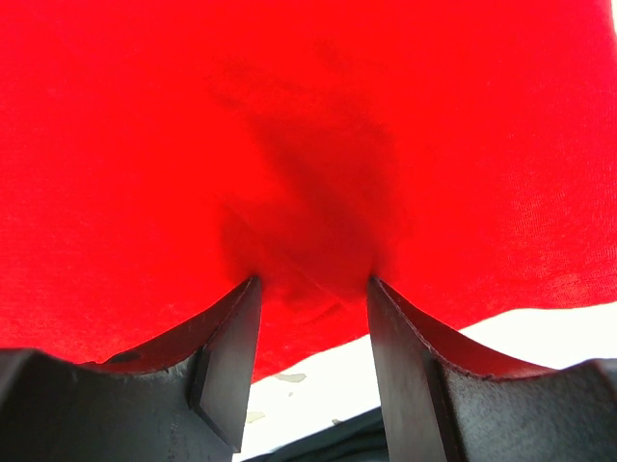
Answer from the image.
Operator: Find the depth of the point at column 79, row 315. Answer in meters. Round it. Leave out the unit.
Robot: 0.15
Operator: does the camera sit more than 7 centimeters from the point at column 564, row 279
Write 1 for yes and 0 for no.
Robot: 1
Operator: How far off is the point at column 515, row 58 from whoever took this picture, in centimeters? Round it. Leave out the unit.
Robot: 10
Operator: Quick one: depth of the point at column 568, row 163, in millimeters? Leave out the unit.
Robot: 124
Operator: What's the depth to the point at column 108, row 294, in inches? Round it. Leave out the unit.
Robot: 6
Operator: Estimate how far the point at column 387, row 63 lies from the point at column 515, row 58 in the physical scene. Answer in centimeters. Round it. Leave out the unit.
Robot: 4
